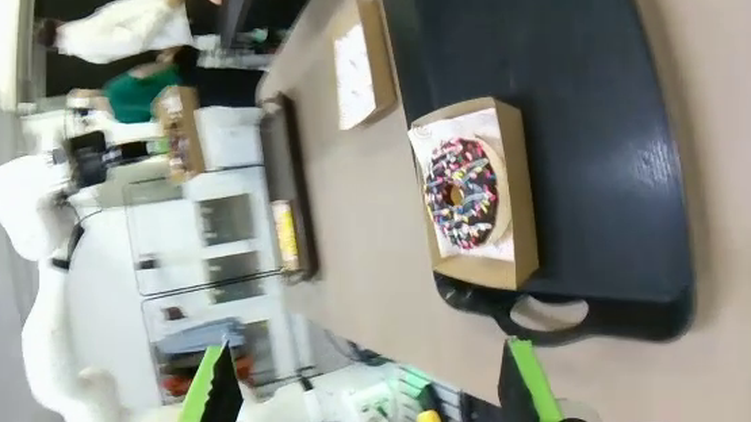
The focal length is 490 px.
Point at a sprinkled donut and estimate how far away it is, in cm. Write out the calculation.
Position in the image: (462, 199)
Edge pixels: (457, 138), (464, 249)
Span in pixels = √((464 - 457)² + (249 - 138)²) = 111 px
Real span ≈ 9.1 cm
Distance = focal length · real span / span in pixels = 490 · 9.1 / 111 = 40.2 cm
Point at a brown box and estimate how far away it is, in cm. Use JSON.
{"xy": [173, 107], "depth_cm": 68.1}
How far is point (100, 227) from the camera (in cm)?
393.1
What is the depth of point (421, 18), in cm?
47.2
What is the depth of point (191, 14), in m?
2.21
